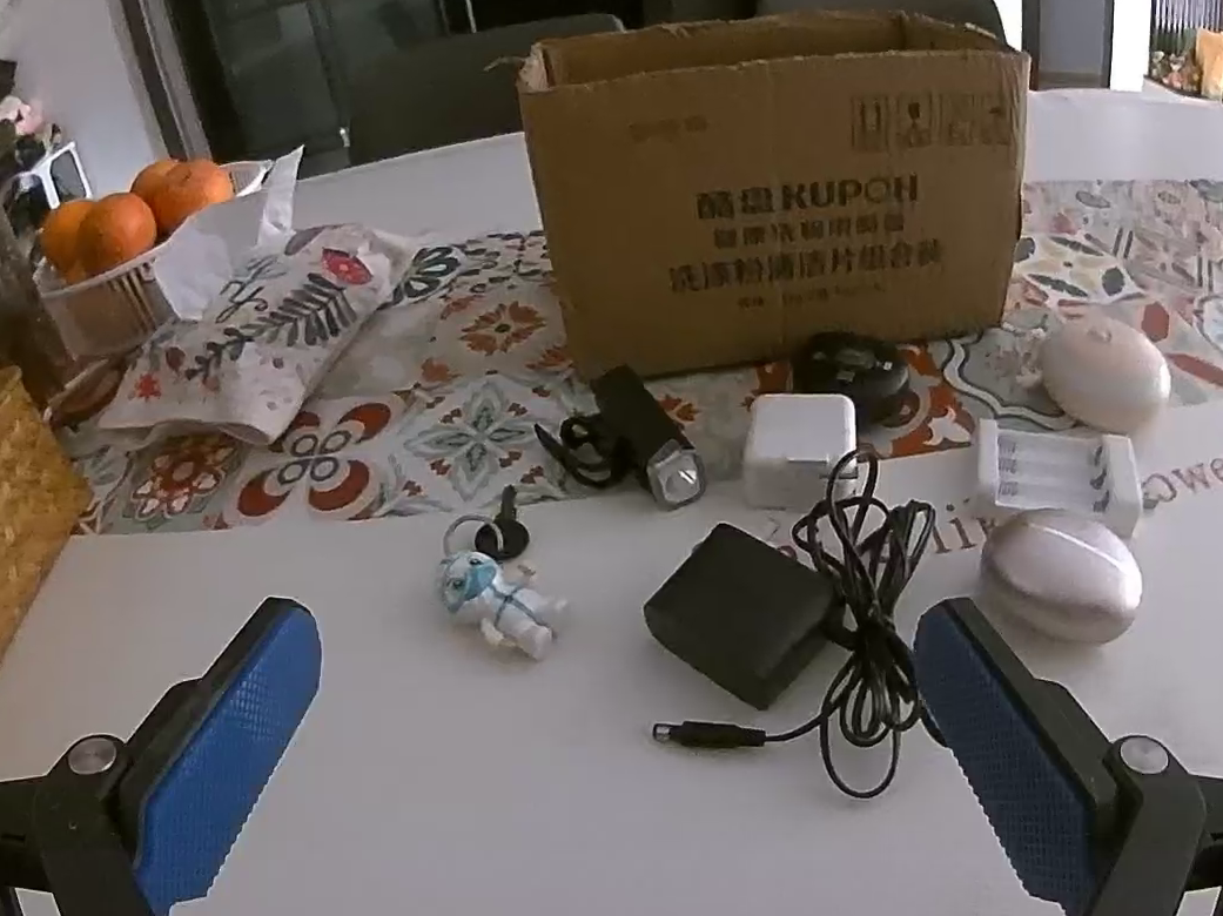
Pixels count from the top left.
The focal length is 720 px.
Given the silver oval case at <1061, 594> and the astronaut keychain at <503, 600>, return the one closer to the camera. the silver oval case
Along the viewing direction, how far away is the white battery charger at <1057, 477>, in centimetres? approximately 26.1 centimetres
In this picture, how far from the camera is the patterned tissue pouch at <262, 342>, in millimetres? approximately 363 millimetres
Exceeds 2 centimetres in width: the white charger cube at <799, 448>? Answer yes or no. yes
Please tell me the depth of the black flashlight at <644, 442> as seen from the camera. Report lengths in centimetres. approximately 29.1 centimetres
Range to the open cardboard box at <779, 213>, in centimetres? approximately 30.7 centimetres
